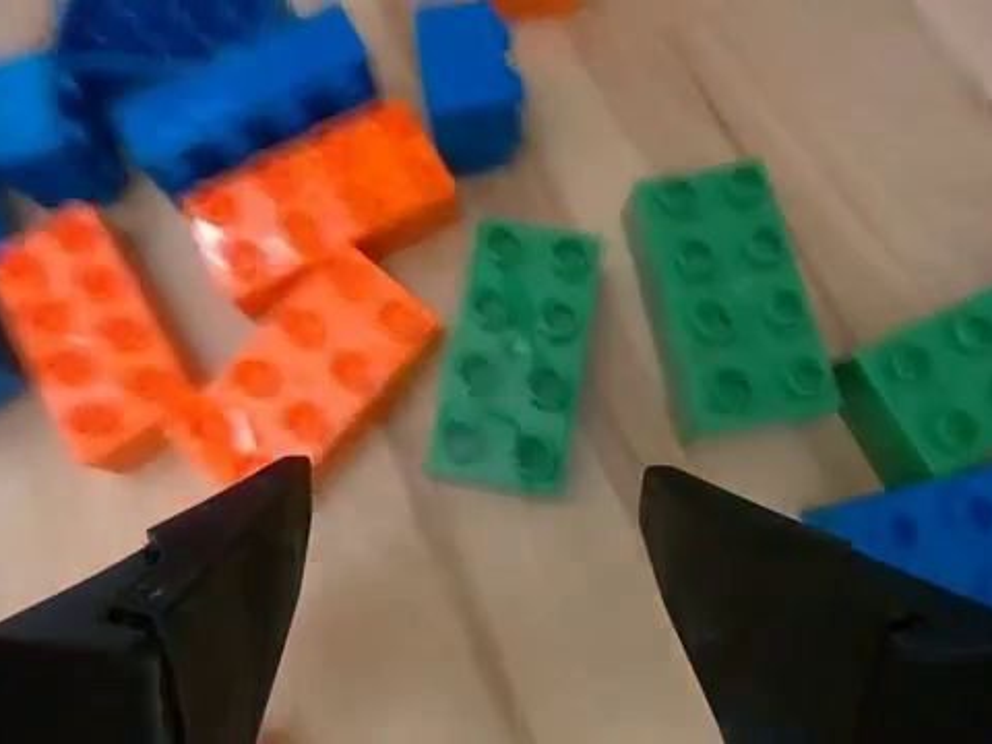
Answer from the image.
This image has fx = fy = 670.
Q: The orange block at pixel <98, 352> — how wide is it in reality in millimeters? Format: JSON
A: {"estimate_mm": 34}
Q: What size is the green block at pixel <519, 337> along its longest edge in millimeters? Format: JSON
A: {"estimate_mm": 63}
Q: Is the width of the green block at pixel <519, 337> above 10 millimeters? Format: JSON
A: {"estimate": true}
Q: Tell me how far into the scene the blue block at pixel <470, 79> sits, measured from the camera. Answer in millimeters. Format: JSON
A: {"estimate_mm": 162}
Q: What's the depth of the orange block at pixel <98, 352> in this frame in millimeters? Format: JSON
A: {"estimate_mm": 166}
